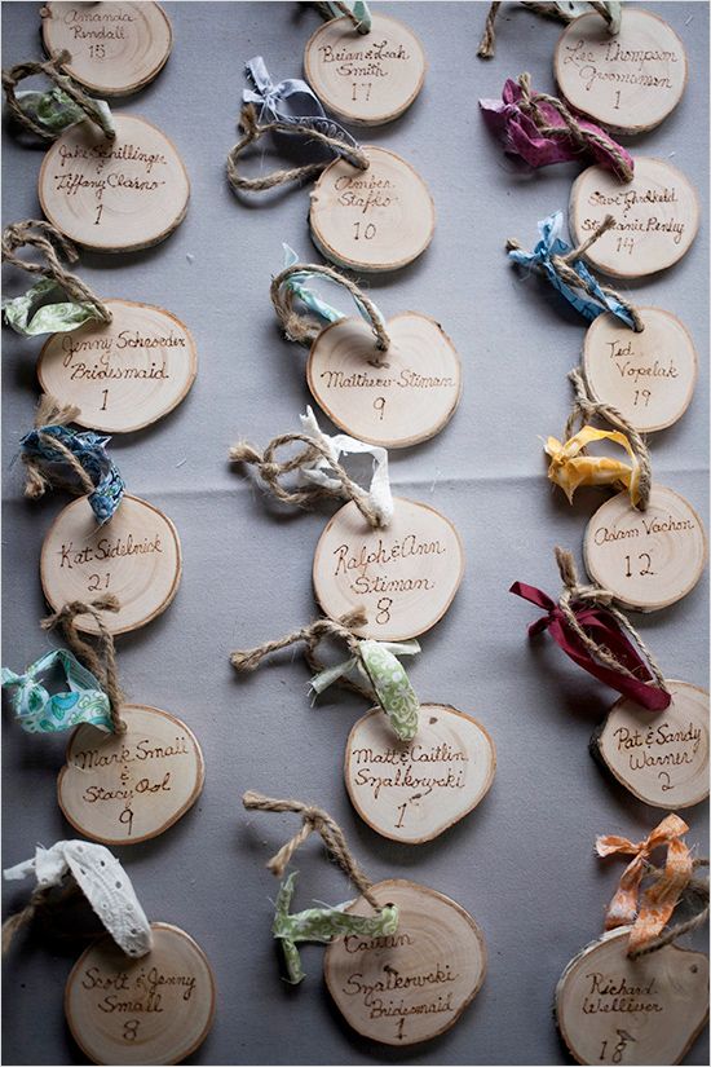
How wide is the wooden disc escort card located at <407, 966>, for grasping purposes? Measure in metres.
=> 0.061 m
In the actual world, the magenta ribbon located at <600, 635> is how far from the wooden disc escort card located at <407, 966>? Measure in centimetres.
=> 15.0 cm
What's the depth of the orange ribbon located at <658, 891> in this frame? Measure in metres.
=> 0.652 m
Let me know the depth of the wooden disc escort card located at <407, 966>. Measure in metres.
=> 0.646 m
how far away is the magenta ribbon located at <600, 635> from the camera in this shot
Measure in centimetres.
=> 68.3 cm
